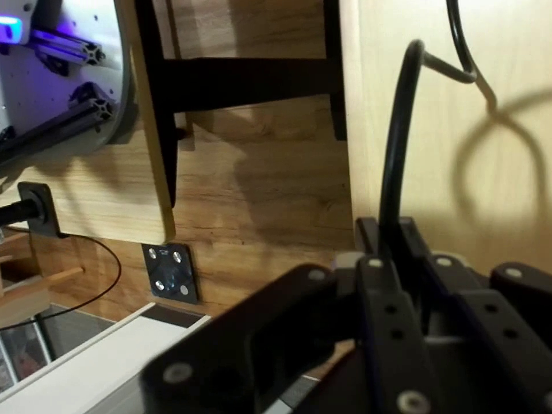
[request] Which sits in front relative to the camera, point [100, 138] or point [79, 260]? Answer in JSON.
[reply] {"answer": "point [100, 138]"}
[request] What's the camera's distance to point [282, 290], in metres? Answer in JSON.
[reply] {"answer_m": 0.11}
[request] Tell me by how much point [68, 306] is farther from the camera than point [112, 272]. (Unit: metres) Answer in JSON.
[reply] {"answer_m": 0.35}
